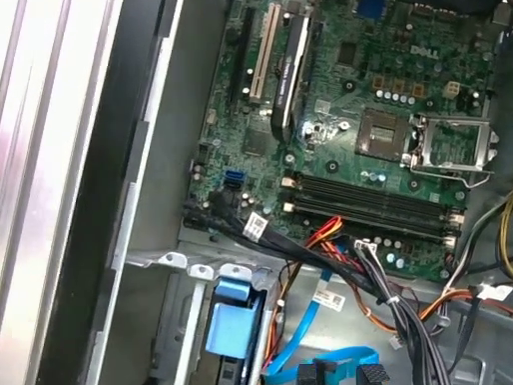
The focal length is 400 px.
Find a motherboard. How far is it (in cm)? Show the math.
Location: (349, 100)
Endpoints: (214, 85), (488, 158)
Span in the image = √((488 − 214)² + (158 − 85)²) = 284 px
Actual span ≈ 24.7 cm
Distance from the camera = focal length × actual span ÷ span in the image = 400 × 24.7 ÷ 284 = 34.8 cm
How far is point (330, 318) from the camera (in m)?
0.367
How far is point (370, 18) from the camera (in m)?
0.361
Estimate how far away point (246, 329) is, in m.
0.210
